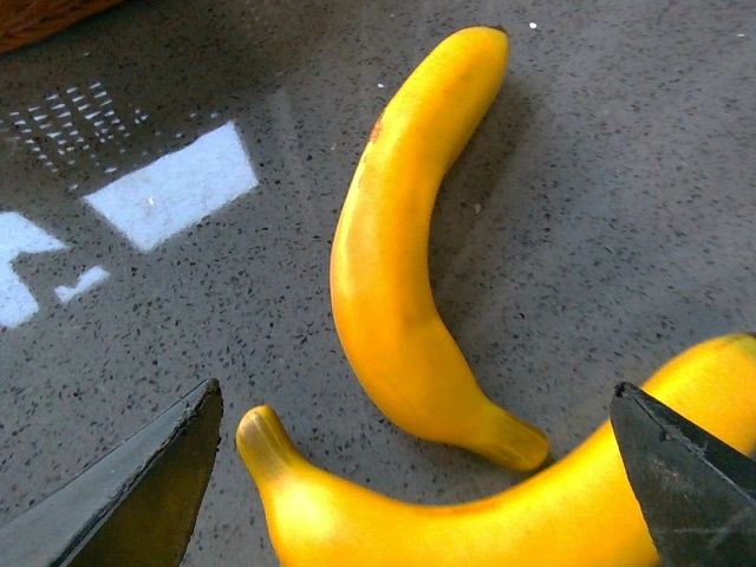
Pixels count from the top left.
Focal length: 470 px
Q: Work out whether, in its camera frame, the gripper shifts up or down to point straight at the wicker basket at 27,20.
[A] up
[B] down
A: [A] up
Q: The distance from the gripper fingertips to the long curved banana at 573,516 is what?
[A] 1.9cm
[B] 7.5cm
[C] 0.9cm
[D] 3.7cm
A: [B] 7.5cm
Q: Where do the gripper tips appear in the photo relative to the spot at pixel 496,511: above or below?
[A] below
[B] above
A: [B] above
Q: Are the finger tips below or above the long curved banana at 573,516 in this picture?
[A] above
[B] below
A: [A] above
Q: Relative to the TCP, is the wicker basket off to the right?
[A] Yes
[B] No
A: [B] No
